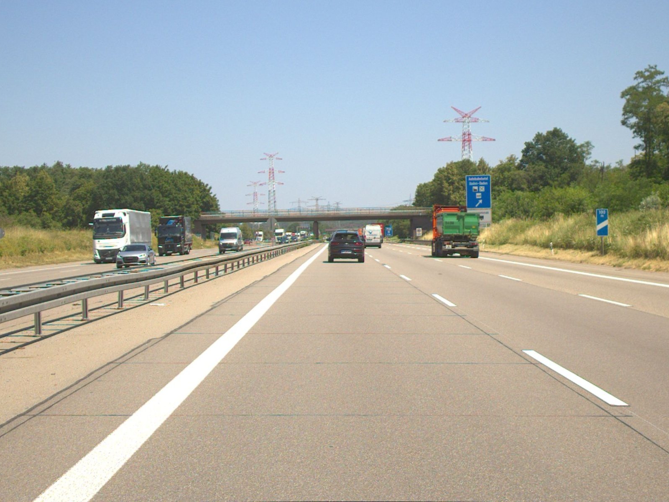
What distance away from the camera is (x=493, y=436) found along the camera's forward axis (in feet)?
35.5

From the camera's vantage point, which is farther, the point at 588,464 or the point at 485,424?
the point at 485,424

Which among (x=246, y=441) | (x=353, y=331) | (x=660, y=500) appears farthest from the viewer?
(x=353, y=331)

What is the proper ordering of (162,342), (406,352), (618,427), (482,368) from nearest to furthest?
1. (618,427)
2. (482,368)
3. (406,352)
4. (162,342)

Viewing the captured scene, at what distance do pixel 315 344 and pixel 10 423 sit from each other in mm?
8490

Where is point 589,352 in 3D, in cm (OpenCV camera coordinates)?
(326, 129, 1826)

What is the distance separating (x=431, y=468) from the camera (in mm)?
9307

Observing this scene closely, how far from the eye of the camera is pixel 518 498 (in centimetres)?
826

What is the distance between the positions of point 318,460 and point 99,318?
16292mm

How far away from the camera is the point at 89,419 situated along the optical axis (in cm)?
1169

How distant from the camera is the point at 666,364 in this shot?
1672cm

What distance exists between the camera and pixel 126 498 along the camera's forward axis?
27.0 ft

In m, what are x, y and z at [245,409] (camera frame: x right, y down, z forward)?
(-0.77, 1.36, 12.33)

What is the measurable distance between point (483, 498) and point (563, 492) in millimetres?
527

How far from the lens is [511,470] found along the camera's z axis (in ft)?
30.1

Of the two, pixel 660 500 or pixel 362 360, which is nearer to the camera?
pixel 660 500

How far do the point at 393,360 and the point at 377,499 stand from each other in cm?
880

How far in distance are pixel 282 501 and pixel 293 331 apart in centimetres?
1375

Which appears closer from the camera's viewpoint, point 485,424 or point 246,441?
point 246,441

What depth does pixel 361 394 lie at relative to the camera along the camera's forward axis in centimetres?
1361

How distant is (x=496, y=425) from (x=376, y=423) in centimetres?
96

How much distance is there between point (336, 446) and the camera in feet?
33.6

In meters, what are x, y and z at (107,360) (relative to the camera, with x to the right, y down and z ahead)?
(-2.69, 1.29, 17.04)
